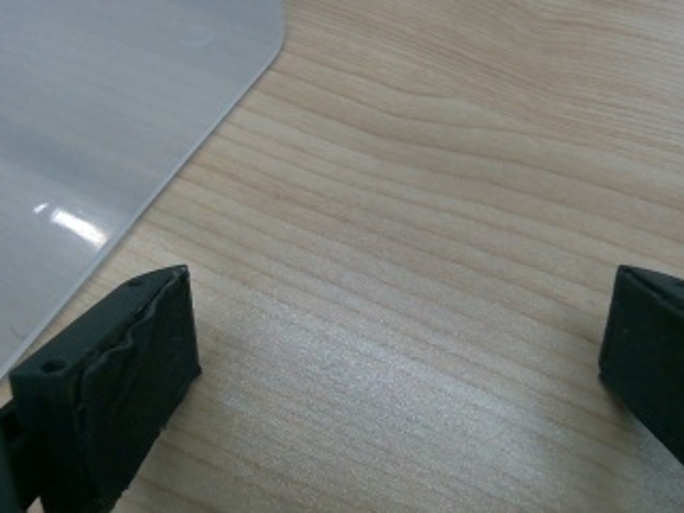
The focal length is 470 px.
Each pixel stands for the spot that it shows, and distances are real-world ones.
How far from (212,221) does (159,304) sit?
0.049 metres

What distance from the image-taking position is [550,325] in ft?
0.341

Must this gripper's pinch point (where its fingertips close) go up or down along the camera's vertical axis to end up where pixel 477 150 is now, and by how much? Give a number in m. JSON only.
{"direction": "up", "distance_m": 0.036}

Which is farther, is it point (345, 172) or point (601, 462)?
point (345, 172)

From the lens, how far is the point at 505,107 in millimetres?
134

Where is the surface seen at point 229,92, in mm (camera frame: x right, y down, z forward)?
(-33, -49, 139)

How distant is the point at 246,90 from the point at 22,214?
68 mm

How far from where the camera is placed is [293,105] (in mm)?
136

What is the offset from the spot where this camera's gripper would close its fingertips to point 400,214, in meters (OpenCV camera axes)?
(0.002, -0.017, 0.007)

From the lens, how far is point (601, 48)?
145 millimetres

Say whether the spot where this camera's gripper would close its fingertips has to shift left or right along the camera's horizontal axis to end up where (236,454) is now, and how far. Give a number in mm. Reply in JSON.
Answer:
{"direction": "left", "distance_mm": 34}

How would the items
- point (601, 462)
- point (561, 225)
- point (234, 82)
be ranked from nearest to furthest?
point (601, 462) → point (561, 225) → point (234, 82)

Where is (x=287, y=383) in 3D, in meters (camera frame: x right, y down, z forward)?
(-0.012, 0.027, 0.100)

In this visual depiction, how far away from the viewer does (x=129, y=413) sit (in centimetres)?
6.6

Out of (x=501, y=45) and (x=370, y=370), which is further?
(x=501, y=45)

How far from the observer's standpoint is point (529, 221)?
117mm

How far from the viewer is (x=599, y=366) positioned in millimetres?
98

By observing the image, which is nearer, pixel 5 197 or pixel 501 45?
pixel 5 197

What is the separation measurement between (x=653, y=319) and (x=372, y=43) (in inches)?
4.55

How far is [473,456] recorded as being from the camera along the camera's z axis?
9.2 centimetres

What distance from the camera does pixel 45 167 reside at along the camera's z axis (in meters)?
0.127

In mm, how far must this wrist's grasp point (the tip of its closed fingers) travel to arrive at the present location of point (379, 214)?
19

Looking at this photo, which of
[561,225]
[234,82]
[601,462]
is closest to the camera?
[601,462]

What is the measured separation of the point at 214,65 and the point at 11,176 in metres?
0.064

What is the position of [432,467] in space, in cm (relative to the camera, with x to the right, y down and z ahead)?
(1.8, 4.2, 9.2)

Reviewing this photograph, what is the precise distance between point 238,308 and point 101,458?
0.165 ft
